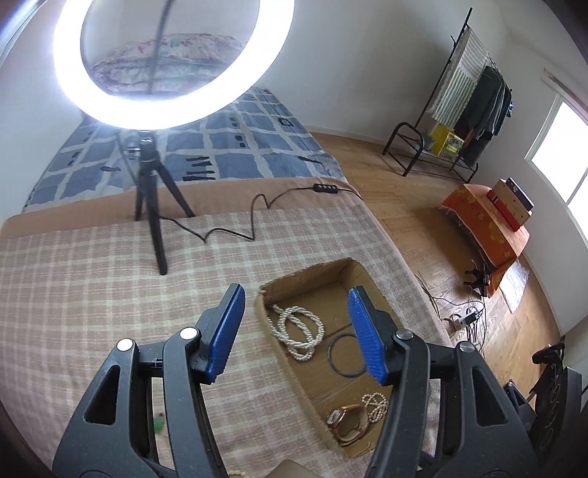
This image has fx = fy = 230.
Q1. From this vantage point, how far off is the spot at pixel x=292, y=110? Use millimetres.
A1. 1489

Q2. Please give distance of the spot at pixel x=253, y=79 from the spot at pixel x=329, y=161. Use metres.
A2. 0.546

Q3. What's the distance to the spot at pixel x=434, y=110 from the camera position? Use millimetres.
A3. 1363

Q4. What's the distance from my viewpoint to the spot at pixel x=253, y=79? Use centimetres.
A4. 19.9

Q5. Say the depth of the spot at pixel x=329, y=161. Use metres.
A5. 0.717

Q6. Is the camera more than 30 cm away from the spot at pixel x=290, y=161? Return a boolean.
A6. True

